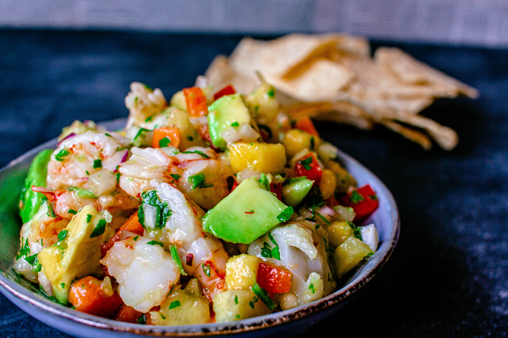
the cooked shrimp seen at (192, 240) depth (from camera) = 8 inches
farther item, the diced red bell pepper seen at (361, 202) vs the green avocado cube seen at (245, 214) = the diced red bell pepper
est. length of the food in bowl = 5 inches
